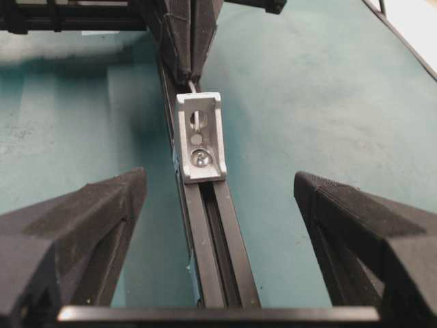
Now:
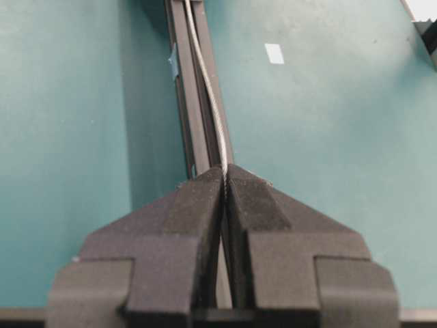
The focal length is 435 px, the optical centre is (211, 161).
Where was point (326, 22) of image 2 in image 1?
[391, 169]
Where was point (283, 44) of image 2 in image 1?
hidden
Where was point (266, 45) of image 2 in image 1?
hidden
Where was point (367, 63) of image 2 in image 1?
out of view
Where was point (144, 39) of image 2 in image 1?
[157, 231]
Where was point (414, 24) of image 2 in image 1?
out of view
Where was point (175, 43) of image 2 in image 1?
[195, 248]
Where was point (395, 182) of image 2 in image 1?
out of view
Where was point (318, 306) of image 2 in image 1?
on the gripper
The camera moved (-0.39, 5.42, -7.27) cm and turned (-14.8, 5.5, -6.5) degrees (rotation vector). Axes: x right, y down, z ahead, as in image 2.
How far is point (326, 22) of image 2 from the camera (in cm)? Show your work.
Same point in image 1: (391, 169)
Lens distortion: small
Corrected for the turn = (391, 169) rotated by (14.8, -5.5, 6.5) degrees = (352, 75)
Disparity in y = 75 - 22 = 53 px
Pixels from centre = 75 - 161 = -86 px
Depth = (focal length * move down - pixels from centre * move ahead) / disparity = (435 * 5.42 - (-86) * (-7.27)) / 53 = (2357.7 - 625.22) / 53 = 1732.48 / 53 = 32.7 cm
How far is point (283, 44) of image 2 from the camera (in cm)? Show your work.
Same point in image 1: hidden, so can't triangulate
Depth by eye ~ 30.9 cm
